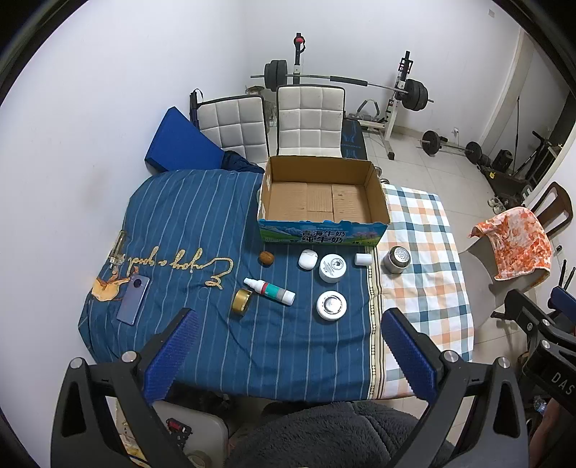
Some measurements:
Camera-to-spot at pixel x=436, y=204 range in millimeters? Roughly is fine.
677 millimeters
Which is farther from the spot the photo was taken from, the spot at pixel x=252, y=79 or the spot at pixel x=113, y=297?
The spot at pixel x=252, y=79
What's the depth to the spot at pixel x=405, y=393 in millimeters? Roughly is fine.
392 millimeters
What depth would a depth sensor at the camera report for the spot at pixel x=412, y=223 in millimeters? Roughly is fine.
630 millimeters
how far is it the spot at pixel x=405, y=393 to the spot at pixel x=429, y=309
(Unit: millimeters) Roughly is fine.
236 millimeters
